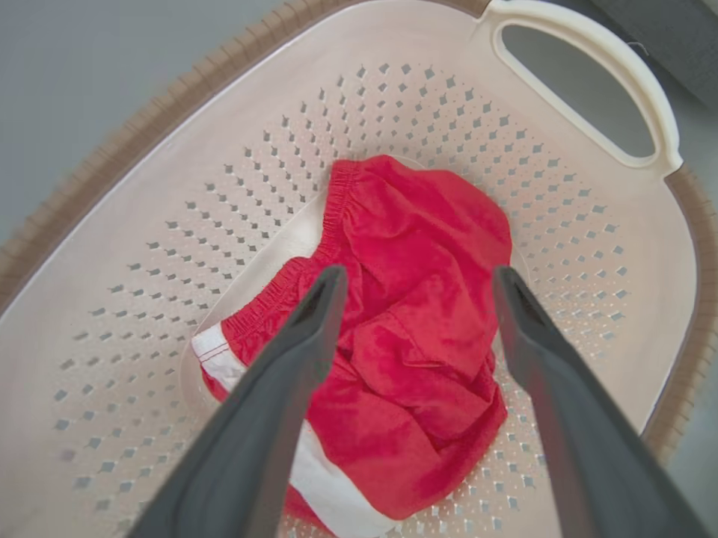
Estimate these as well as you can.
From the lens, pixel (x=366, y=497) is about 17.3cm away.
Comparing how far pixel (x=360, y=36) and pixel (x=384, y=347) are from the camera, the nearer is pixel (x=360, y=36).
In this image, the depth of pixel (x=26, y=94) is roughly 23.9cm.
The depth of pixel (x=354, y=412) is 18.8cm.
